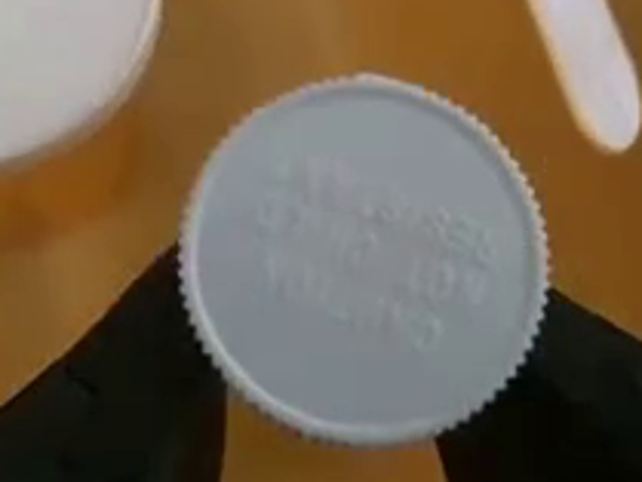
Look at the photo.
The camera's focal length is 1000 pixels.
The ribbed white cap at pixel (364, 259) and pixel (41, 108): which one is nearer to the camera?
The ribbed white cap at pixel (364, 259) is closer.
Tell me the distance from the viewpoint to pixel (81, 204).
Looks like 15.6 cm.
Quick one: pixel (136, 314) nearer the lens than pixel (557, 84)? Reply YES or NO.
YES
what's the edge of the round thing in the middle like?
it has small ridges all the way around.
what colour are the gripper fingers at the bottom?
black
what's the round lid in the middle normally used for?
closing a container
